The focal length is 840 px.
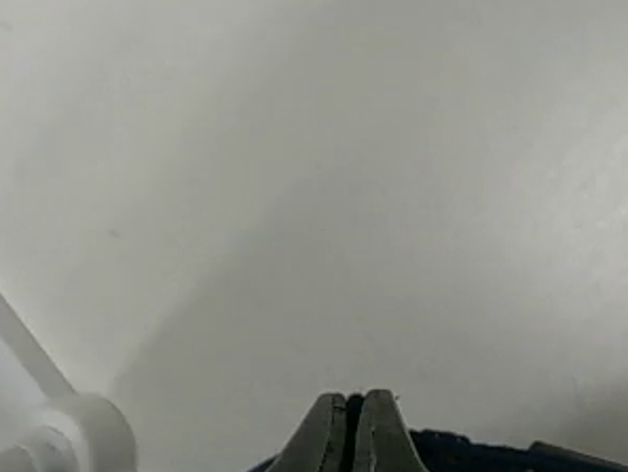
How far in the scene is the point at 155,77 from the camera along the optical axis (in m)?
0.43

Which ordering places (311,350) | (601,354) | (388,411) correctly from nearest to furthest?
(388,411), (601,354), (311,350)

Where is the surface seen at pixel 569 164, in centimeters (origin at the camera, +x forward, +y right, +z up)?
(32.9, 10.2, 2.9)

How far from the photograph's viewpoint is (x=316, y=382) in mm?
379

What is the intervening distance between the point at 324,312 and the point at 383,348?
0.03 meters

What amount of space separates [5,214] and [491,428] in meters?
0.29

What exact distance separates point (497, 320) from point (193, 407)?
0.527 ft

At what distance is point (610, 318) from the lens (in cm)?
31.8

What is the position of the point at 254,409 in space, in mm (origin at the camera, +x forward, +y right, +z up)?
(395, -28, -82)

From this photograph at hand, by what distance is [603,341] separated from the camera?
1.045ft

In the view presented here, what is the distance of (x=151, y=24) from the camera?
43.1 cm

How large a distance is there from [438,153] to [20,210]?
0.24m

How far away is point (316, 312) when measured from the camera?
1.249 feet

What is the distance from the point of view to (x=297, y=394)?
1.260ft

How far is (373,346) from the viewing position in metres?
0.37

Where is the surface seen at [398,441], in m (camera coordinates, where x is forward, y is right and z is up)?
(0.112, 0.012, -0.028)

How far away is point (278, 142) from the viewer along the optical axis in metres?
0.39

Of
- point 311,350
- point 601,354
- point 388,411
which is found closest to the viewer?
point 388,411

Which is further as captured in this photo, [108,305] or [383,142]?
[108,305]

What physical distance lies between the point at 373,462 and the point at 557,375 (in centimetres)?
24.2

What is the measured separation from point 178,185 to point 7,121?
121 mm

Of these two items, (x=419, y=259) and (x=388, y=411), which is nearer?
(x=388, y=411)

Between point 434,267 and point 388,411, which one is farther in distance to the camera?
point 434,267
